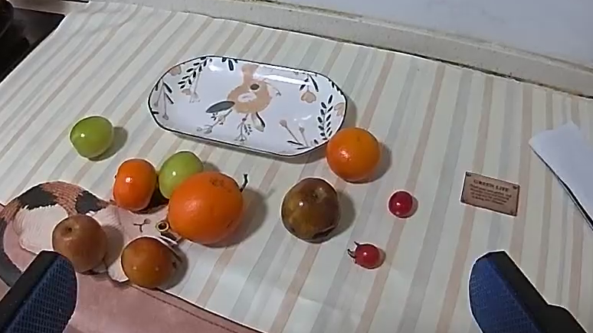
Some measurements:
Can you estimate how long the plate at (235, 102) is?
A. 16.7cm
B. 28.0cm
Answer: B.
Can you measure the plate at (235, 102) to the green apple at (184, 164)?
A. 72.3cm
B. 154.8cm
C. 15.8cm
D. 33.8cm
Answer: C.
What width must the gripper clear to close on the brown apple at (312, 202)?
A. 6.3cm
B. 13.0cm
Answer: A.
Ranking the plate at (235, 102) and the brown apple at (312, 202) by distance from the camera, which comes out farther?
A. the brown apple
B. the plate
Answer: B.
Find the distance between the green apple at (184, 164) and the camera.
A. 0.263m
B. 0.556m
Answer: B.
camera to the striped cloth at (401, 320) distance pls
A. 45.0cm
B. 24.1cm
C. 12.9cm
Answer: A.
